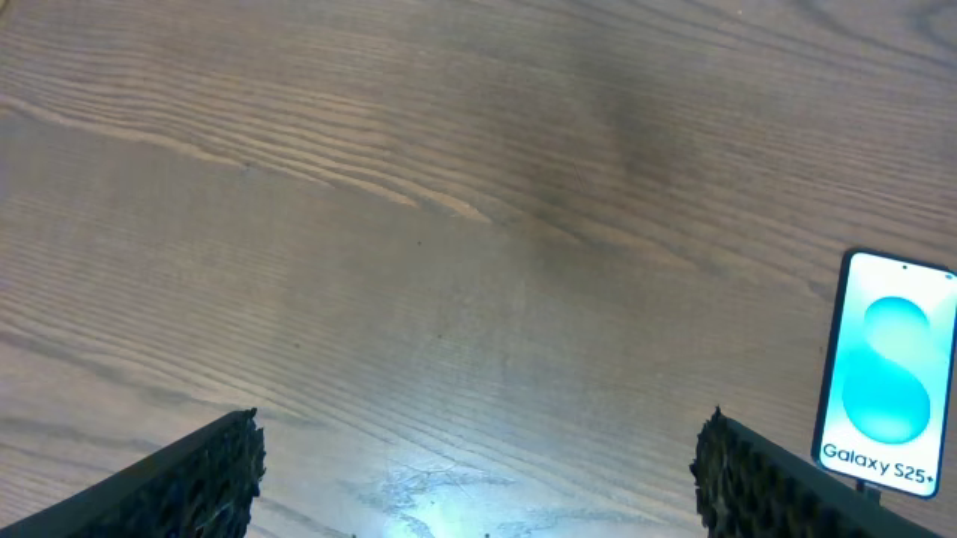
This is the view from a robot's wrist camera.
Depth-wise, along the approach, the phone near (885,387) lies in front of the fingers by 8 in.
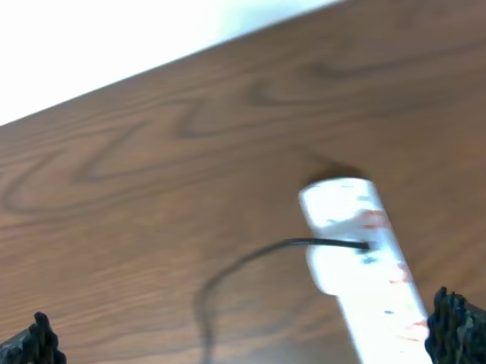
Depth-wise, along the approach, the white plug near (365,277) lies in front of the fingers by 8 in.
